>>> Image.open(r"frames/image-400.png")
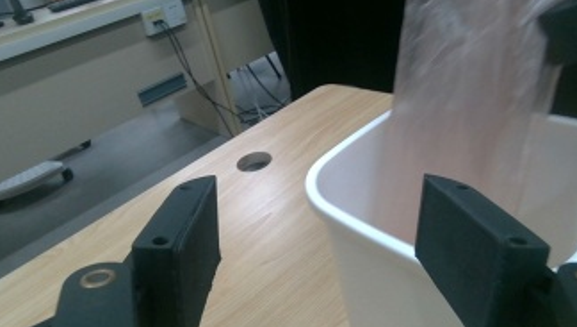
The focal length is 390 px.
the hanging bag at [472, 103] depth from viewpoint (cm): 19
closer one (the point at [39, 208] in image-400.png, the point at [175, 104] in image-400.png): point at [39, 208] in image-400.png
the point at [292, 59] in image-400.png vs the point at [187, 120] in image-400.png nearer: point at [292, 59] in image-400.png
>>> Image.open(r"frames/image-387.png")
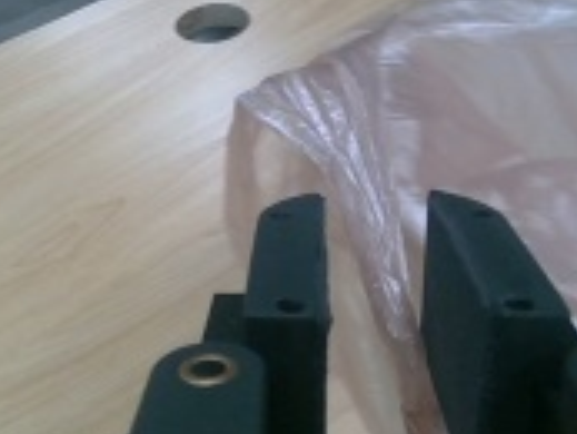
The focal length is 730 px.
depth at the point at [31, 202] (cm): 37
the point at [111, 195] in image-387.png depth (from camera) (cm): 37
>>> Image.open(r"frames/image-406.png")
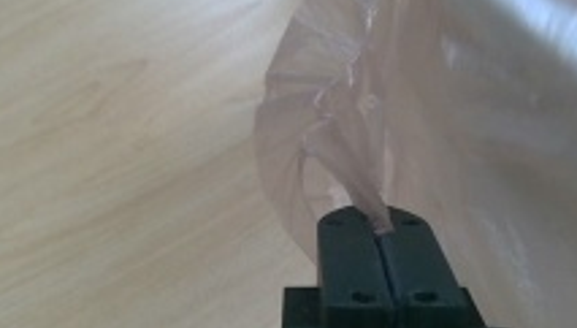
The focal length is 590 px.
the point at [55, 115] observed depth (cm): 28
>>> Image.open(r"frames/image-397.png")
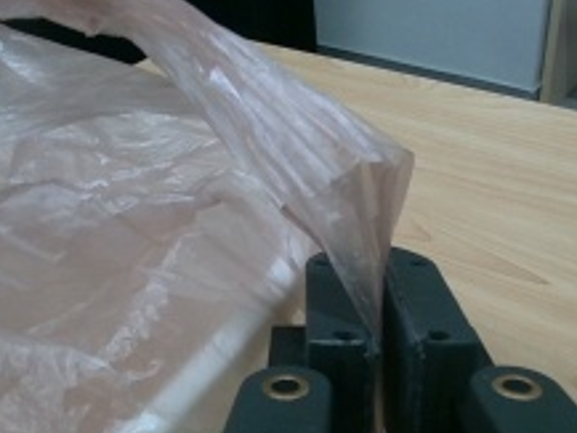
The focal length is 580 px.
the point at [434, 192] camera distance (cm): 38
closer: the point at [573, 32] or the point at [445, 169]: point at [445, 169]
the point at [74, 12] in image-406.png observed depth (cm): 33
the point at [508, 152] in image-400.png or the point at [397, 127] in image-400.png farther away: point at [397, 127] in image-400.png
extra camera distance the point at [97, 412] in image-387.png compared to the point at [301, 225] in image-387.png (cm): 19
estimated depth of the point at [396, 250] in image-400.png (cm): 15
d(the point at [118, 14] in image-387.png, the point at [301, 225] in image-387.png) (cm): 44
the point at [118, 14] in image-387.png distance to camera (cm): 50
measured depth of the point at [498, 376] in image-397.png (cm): 7
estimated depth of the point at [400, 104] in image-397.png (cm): 48
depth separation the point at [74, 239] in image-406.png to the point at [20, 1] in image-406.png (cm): 10
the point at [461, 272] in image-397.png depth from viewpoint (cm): 32
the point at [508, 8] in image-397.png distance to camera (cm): 147
